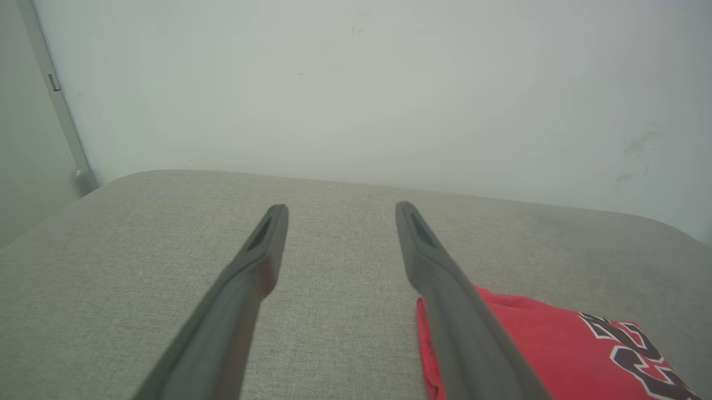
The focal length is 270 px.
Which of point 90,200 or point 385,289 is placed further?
point 90,200

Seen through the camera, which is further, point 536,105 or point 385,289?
point 536,105

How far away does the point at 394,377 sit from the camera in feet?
0.692

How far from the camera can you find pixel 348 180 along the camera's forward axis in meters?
0.707

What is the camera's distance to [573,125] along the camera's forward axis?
639mm

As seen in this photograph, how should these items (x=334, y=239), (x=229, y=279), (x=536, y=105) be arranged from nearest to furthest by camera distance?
(x=229, y=279), (x=334, y=239), (x=536, y=105)

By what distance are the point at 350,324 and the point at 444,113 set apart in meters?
0.528

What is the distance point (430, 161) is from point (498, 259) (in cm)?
37.6

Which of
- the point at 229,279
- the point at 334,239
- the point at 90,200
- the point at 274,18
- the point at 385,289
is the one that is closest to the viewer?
the point at 229,279

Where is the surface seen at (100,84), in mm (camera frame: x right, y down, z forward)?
(-583, -243, 603)

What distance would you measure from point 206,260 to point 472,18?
2.072ft

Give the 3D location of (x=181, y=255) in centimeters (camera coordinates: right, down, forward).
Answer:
(-19.0, 7.1, 29.7)

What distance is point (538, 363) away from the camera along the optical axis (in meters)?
0.198

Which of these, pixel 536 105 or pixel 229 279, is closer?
pixel 229 279

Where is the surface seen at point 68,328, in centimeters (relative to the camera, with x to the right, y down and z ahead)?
(-23.9, 11.6, 21.4)

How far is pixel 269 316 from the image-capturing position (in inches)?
9.54

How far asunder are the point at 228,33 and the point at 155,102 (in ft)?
0.805

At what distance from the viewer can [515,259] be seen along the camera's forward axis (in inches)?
13.58

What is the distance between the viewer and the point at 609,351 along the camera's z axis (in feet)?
0.679

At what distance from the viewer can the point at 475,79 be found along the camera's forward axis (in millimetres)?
593

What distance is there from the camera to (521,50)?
566 mm

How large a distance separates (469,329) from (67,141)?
0.945 meters

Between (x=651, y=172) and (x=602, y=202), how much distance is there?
0.139 meters
